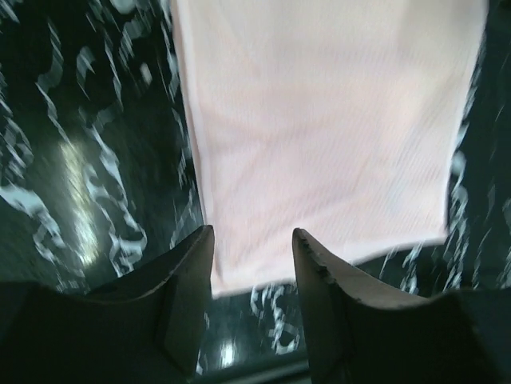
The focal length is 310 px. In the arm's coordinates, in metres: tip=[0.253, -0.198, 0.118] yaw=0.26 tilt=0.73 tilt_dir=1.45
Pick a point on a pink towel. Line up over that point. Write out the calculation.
Pink towel: at (325, 104)
Going straight down, the gripper lands at: (212, 194)
Gap right in the picture: about 0.094 m
Gap up in the picture: about 0.073 m
Picture right, in the arm's axes = (cos(yaw), sin(yaw)) = (cos(0.26), sin(0.26)) = (0.966, 0.257)
Picture up, in the arm's axes = (-sin(yaw), cos(yaw)) = (-0.257, 0.966)
Move = gap right * picture right + gap up * picture up = 0.094 * (0.966, 0.257) + 0.073 * (-0.257, 0.966) = (0.072, 0.095) m
New position = tip + move = (0.253, -0.198) + (0.072, 0.095) = (0.325, -0.103) m
Length of the move = sqrt(0.072^2 + 0.095^2) = 0.119 m
Lined up before the move (within 0.02 m)? 0.119 >= 0.02, so no
